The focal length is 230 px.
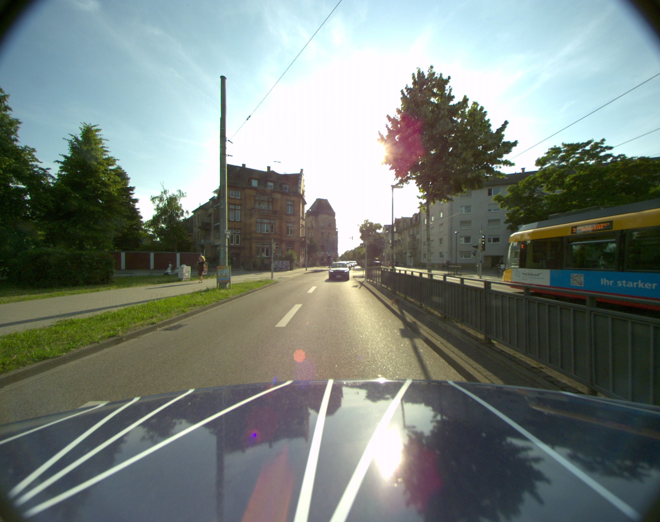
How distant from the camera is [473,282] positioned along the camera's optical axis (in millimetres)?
17635

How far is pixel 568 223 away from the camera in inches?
341

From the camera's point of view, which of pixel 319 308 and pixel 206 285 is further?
pixel 206 285

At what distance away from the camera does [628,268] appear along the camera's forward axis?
22.2ft

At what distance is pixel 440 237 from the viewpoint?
160 ft

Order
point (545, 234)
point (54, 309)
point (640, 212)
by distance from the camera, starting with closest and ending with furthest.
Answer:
point (640, 212)
point (54, 309)
point (545, 234)

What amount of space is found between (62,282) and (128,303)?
6774 mm

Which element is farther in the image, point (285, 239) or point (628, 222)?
point (285, 239)

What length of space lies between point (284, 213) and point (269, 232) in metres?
4.59

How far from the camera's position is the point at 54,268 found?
11.4m

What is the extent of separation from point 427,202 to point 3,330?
1072cm

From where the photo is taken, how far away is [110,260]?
13.1 meters

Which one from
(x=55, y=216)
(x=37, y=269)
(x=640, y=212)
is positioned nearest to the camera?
(x=640, y=212)

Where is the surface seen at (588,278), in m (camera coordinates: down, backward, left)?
(0.51, -7.73, -8.58)

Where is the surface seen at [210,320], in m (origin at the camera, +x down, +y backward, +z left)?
(1.73, -7.13, 3.71)

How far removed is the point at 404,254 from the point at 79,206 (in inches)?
2712

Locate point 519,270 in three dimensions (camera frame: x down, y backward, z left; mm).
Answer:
(338, -10776, -8734)

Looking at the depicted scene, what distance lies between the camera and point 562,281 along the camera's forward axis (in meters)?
8.62

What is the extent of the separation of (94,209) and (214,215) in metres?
33.2

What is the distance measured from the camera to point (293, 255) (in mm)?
33797

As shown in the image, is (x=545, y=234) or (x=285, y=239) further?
(x=285, y=239)

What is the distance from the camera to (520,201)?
890 inches

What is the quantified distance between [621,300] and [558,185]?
22.3m
